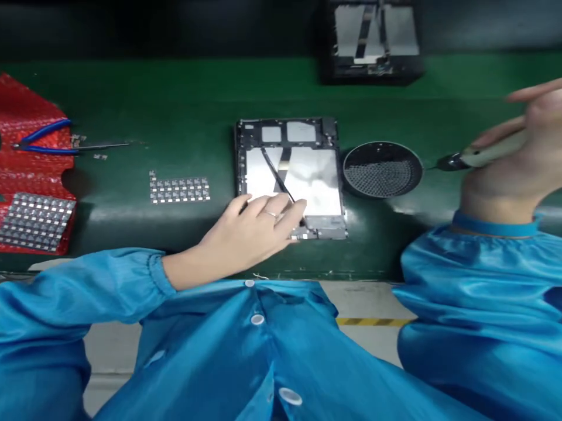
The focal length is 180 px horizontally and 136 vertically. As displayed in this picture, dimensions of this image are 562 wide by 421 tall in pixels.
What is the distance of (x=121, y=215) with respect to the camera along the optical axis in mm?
229

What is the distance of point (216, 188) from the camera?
10.89 inches

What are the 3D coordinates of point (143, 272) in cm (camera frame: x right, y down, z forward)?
(-14.5, 9.1, 16.5)

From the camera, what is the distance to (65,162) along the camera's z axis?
0.655 feet

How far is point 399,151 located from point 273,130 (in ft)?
0.66

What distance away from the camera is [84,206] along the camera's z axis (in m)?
0.21

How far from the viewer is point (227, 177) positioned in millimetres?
285

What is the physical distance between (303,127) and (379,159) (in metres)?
0.14

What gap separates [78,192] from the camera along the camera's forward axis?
0.21 metres

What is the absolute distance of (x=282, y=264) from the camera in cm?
30.2

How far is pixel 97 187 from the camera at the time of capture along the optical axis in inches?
8.70

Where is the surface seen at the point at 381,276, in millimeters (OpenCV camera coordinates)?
(143, 133, 352)

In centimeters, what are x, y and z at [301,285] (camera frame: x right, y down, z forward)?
(4.0, 23.1, 46.9)

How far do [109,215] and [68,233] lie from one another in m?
0.07

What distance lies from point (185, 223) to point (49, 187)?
8.43 inches

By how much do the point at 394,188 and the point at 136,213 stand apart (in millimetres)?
410

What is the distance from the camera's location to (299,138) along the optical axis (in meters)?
0.30

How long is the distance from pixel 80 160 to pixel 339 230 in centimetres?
44.0
